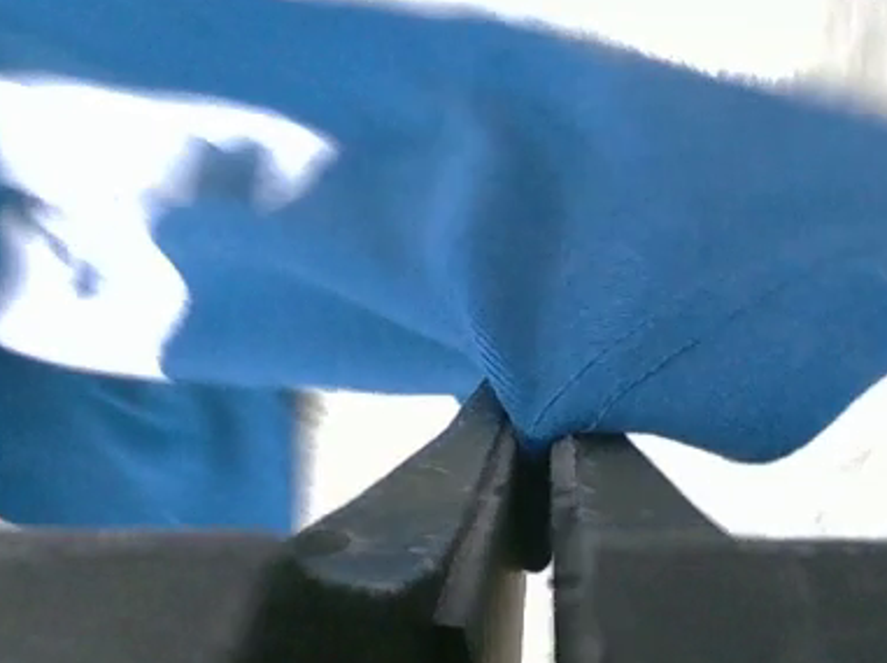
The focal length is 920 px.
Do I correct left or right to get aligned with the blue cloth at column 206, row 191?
left
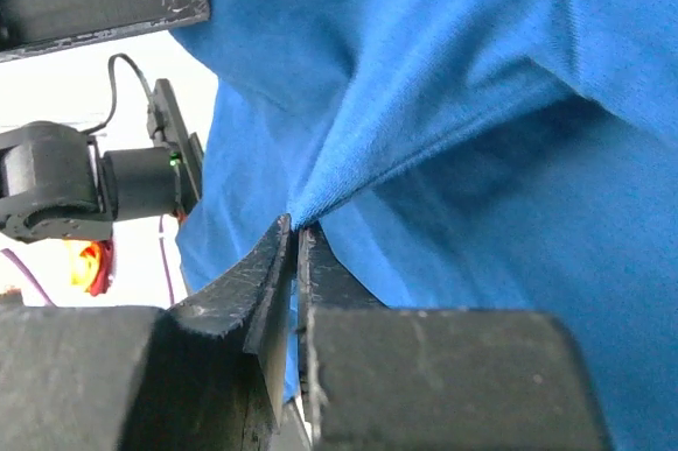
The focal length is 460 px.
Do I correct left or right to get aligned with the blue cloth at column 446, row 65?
right
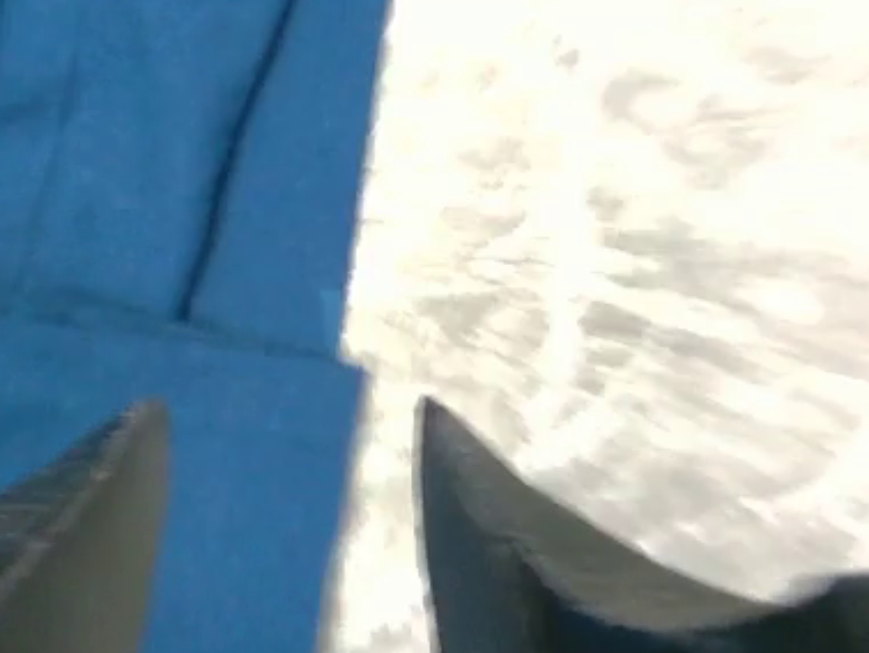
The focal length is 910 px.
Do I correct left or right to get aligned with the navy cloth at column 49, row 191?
left
